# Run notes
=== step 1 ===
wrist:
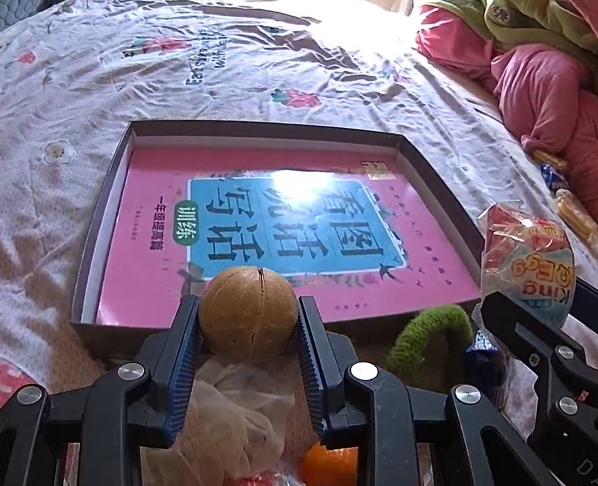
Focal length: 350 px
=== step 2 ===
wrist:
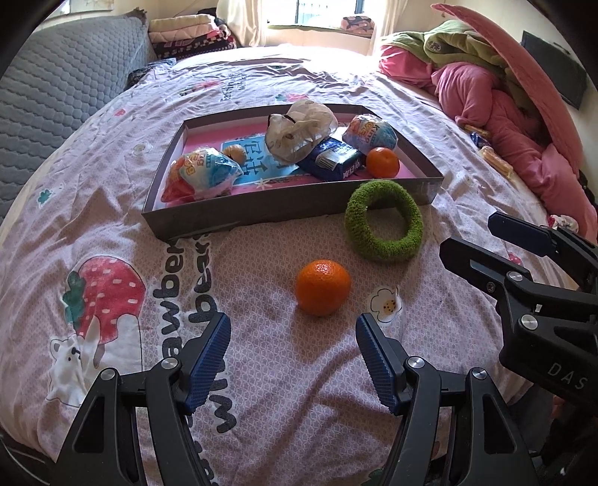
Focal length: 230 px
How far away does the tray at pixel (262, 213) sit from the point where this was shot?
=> The camera is 7.6 in from the tray at pixel (262, 213).
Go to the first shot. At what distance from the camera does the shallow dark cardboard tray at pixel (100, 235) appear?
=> Depth: 8.3 in.
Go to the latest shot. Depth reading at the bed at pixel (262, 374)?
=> Approximately 5.3 in.
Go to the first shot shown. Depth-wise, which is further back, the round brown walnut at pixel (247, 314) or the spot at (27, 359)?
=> The spot at (27, 359).
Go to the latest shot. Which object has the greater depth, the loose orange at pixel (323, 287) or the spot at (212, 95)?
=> The spot at (212, 95).
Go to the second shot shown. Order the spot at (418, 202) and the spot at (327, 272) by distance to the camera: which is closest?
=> The spot at (327, 272) is closest.
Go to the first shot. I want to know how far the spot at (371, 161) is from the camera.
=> It's 14.6 in away.
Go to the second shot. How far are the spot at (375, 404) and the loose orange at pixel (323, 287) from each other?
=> Around 3.4 in.
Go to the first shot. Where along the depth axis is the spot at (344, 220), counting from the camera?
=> About 11.7 in.
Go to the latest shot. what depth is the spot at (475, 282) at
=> 3.3 in.
